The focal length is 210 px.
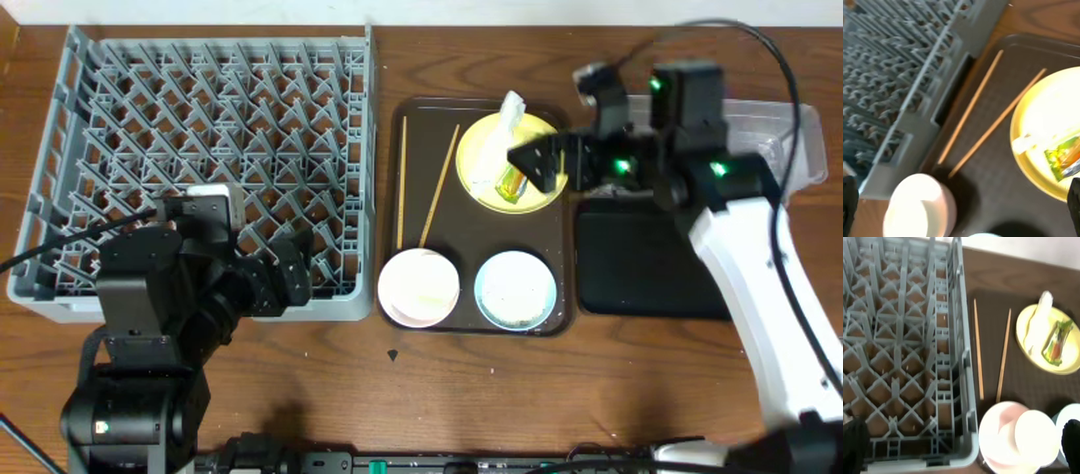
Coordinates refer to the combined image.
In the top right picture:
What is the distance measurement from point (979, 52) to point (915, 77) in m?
0.16

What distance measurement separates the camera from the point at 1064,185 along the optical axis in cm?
28.1

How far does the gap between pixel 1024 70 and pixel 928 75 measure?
0.532 feet

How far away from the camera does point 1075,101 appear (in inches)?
11.17

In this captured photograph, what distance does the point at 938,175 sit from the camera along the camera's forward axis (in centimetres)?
38.5

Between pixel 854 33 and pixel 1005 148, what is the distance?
1.878ft

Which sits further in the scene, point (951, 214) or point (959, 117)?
point (959, 117)

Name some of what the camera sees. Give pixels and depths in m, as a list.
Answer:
- plate [1061,104]: 0.297 m

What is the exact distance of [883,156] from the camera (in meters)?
0.35

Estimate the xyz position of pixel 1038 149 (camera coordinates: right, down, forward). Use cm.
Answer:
(11.1, 4.5, 31.0)

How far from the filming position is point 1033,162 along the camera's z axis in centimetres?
30.9

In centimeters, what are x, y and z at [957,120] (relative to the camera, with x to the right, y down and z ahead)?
(-0.8, 0.3, 40.0)

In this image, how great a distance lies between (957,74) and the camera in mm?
404

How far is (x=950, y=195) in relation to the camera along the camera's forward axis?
13.51 inches

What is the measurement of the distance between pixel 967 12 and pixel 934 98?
0.16 meters

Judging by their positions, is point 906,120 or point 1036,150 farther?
point 906,120

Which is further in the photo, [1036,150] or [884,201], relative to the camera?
[884,201]

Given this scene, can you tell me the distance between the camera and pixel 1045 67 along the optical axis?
346mm
